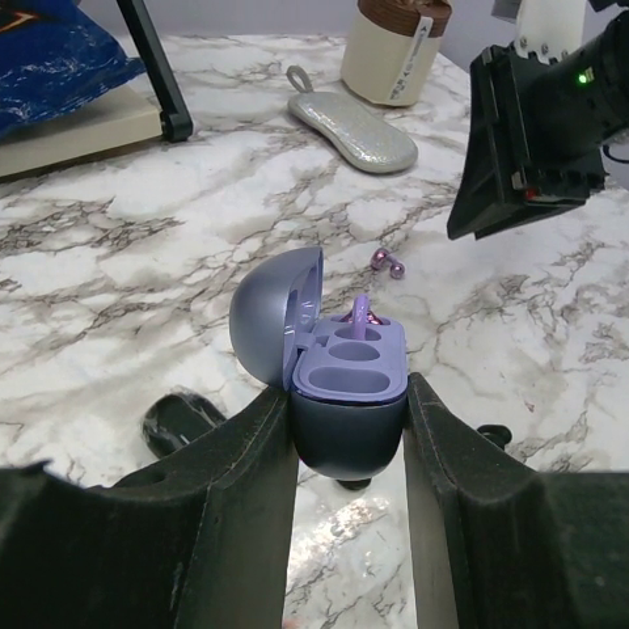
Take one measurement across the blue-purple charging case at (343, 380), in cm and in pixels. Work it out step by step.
True size: about 5.5 cm
Endpoints: (267, 259), (392, 457)
Size in pixels = sqrt((392 - 267)^2 + (457 - 259)^2) = 234 px
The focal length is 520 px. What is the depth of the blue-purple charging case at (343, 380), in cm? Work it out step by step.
Depth = focal length * true size / size in pixels = 520 * 5.5 / 234 = 12.2 cm
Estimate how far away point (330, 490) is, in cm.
29.2
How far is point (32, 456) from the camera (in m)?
0.259
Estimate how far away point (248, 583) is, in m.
0.087
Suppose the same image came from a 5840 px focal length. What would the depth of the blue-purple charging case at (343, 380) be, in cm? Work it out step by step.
Depth = focal length * true size / size in pixels = 5840 * 5.5 / 234 = 137.3 cm
